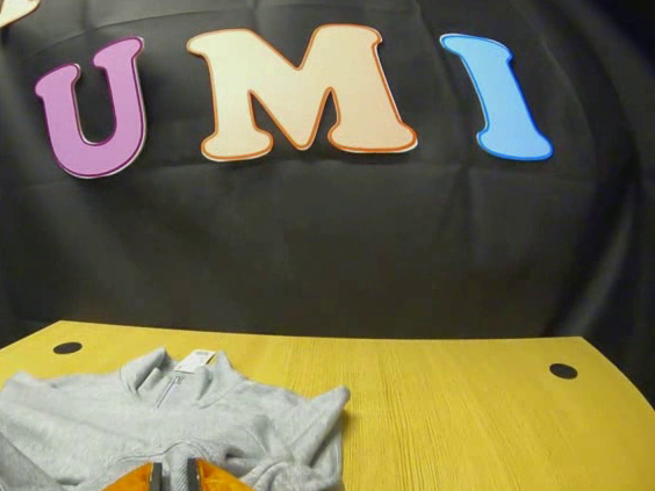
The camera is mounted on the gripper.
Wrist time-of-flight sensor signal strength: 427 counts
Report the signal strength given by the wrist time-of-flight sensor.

The wrist time-of-flight sensor's signal strength is 427 counts.

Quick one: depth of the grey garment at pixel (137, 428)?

30.5 cm

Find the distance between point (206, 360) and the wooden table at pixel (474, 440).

41.2 cm

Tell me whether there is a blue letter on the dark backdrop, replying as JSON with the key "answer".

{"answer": "yes"}

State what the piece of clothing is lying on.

A yellow wooden table

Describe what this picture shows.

A light grey zip-neck garment lies on a yellow wooden table in front of a black backdrop decorated with large colourful letters, with orange gripper fingers at the bottom edge.

